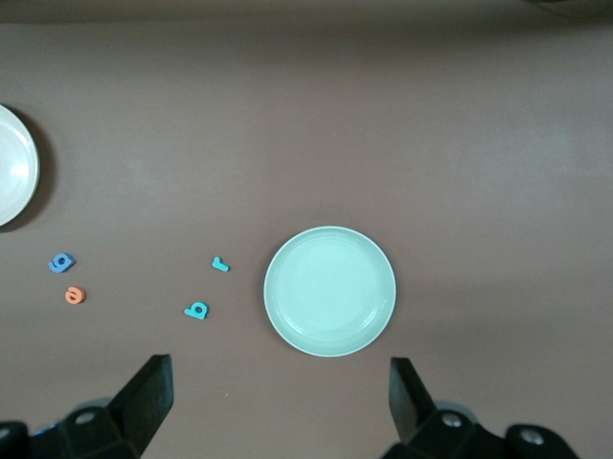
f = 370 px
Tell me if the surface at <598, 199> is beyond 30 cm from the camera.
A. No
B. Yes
B. Yes
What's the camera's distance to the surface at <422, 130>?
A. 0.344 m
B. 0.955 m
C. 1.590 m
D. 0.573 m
D. 0.573 m
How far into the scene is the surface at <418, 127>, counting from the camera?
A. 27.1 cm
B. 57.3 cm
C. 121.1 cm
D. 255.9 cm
B. 57.3 cm
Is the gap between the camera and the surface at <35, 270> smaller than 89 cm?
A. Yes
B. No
A. Yes
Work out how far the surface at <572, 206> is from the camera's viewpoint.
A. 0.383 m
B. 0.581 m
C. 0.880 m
B. 0.581 m
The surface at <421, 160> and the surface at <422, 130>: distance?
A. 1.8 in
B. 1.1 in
A. 1.8 in
